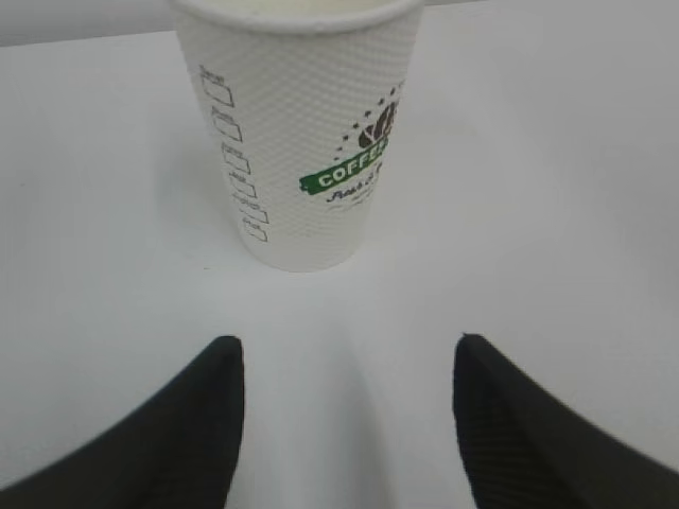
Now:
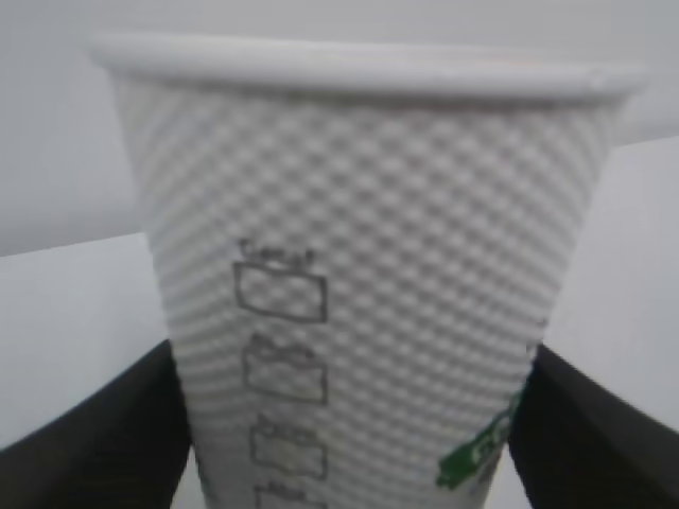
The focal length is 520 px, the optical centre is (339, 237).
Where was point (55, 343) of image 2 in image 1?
[147, 79]
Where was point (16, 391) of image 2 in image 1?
[129, 98]
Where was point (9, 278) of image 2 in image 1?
[113, 47]
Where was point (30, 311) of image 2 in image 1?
[129, 63]
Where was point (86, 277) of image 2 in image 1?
[160, 49]
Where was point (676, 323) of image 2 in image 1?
[534, 93]
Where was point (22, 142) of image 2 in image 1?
out of view
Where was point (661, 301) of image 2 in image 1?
[531, 81]
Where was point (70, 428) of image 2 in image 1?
on the gripper
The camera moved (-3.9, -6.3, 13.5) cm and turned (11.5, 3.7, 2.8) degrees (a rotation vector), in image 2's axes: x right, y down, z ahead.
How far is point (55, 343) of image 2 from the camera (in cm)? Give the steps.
Same point in image 1: (147, 79)
Lens distortion: small
Without the rotation = (147, 79) rotated by (-11.5, -3.7, -2.8) degrees = (111, 195)
Disparity in y = 195 − 343 = -148 px
Pixels from centre = 195 − 237 = -42 px
Depth = (focal length × move down − pixels from centre × move ahead) / disparity = (520 × (-6.3) − (-42) × 13.5) / (-148) = (-3276 − (-567)) / (-148) = -2709 / (-148) = 18.3 cm
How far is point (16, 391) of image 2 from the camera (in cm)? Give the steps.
Same point in image 1: (129, 98)
Lens distortion: small
Without the rotation = (129, 98) rotated by (-11.5, -3.7, -2.8) degrees = (92, 214)
Disparity in y = 214 − 391 = -177 px
Pixels from centre = 214 − 237 = -23 px
Depth = (focal length × move down − pixels from centre × move ahead) / disparity = (520 × (-6.3) − (-23) × 13.5) / (-177) = (-3276 − (-310.5)) / (-177) = -2965.5 / (-177) = 16.8 cm
